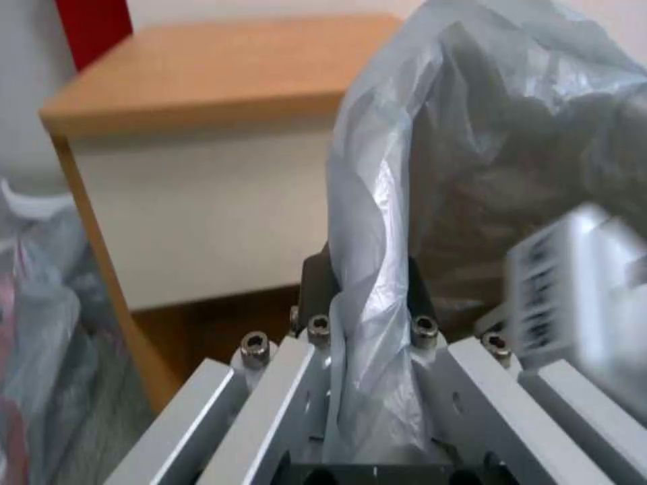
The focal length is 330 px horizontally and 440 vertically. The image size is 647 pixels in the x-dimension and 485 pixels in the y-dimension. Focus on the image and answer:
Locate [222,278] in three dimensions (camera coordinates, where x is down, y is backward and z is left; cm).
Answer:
(2.6, -34.2, 10.5)

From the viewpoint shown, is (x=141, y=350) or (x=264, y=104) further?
(x=141, y=350)

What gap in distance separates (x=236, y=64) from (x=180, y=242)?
0.461 ft

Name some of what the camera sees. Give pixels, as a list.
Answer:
- garbage bag (377, 283)

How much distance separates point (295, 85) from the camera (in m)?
0.271

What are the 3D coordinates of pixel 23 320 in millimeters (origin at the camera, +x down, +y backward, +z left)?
(90, -524, 484)

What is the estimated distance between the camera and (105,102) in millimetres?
257

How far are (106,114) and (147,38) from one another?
0.819 ft

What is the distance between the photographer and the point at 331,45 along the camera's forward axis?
1.232ft

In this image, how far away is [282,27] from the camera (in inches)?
18.12

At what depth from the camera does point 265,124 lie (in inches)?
10.84

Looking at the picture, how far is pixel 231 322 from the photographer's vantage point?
0.624 meters

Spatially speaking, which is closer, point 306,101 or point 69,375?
point 306,101

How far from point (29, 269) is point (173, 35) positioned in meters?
0.449

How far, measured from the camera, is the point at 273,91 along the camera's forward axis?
10.38 inches

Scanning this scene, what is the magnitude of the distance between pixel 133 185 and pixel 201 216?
2.28 inches

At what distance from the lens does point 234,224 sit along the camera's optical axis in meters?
0.315

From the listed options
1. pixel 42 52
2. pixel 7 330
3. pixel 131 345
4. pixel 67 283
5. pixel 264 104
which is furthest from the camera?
pixel 42 52
